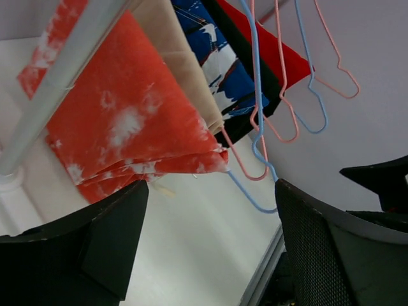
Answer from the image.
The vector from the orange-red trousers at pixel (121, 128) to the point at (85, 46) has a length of 114 mm.
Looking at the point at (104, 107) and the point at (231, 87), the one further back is the point at (231, 87).
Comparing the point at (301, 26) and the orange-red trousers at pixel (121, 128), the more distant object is the point at (301, 26).
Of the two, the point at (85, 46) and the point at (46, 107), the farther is the point at (46, 107).
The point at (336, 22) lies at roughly 584 mm from the camera.
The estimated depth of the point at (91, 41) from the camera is 189 mm.
